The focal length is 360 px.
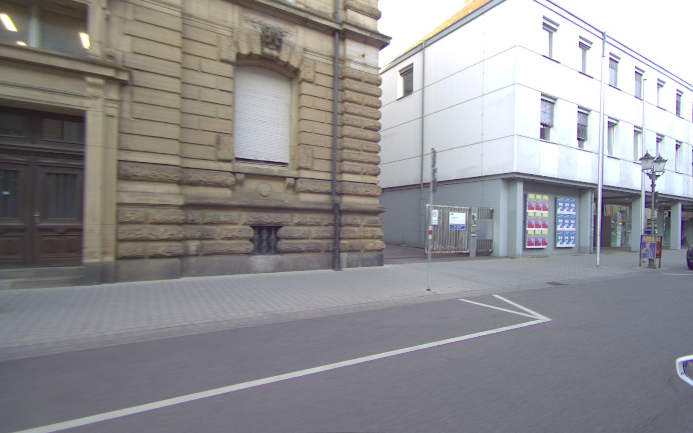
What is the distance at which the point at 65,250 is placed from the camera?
26.5 ft

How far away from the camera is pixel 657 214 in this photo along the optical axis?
32.0 m

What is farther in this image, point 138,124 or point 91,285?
point 138,124

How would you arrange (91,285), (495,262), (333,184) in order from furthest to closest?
(495,262) → (333,184) → (91,285)

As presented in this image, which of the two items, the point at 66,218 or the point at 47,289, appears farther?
the point at 66,218

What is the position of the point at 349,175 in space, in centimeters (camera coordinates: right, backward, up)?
(0, -1140, 135)

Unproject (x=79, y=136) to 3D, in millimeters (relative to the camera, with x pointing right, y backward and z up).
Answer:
(-6198, -8179, 1823)

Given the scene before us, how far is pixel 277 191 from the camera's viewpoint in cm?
1059

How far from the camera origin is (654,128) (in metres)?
23.2

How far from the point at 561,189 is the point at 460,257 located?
8936mm

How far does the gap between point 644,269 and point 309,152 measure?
1227 centimetres

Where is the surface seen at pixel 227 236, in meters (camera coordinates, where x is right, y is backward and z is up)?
(-3.29, -9.57, -0.46)

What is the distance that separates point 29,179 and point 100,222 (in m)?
1.73

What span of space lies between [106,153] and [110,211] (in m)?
1.25

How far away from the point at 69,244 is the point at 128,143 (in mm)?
2579

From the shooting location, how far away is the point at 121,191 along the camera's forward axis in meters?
8.02

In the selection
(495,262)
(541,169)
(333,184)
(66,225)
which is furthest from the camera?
(541,169)

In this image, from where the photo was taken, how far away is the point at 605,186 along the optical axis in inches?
799

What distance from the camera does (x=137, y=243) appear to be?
825 centimetres

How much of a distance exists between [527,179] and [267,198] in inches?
529

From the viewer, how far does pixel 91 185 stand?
7691 mm

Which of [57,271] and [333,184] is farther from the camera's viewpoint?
[333,184]

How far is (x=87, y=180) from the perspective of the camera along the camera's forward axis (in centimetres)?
767
